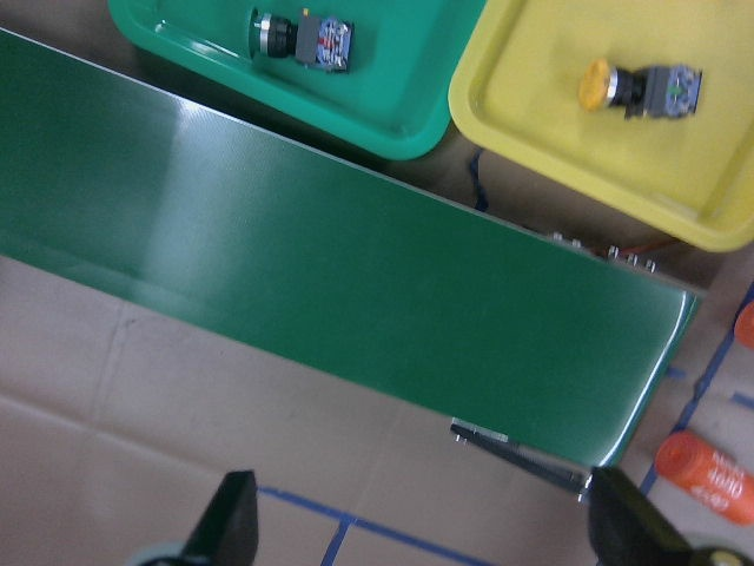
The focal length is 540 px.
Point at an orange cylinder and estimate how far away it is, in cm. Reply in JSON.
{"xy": [687, 460], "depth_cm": 45.9}
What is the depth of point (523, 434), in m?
0.406
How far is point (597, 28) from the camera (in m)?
0.412
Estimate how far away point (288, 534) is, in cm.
50.9
